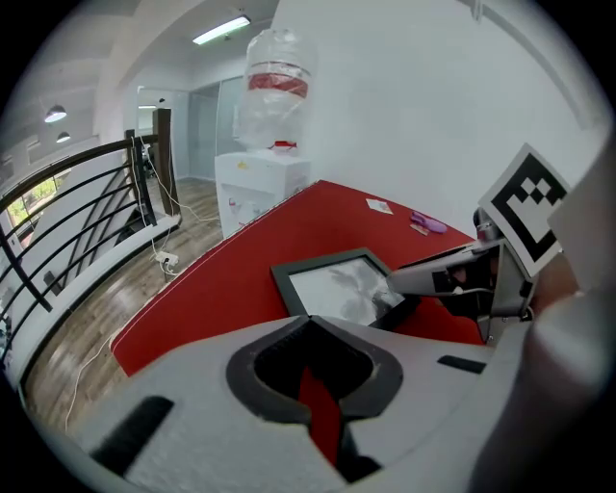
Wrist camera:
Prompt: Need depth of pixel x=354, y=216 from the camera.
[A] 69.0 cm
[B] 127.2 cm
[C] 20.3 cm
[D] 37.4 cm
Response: [D] 37.4 cm

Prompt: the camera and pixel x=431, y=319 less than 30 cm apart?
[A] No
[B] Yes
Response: [B] Yes

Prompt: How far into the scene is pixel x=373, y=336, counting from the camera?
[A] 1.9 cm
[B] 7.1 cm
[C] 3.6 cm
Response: [B] 7.1 cm

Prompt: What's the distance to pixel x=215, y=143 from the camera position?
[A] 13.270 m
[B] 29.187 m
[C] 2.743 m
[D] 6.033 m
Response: [C] 2.743 m

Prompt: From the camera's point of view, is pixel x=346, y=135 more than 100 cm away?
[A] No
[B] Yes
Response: [A] No

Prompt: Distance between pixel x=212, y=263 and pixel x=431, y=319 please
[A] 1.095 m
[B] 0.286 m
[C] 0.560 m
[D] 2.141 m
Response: [B] 0.286 m

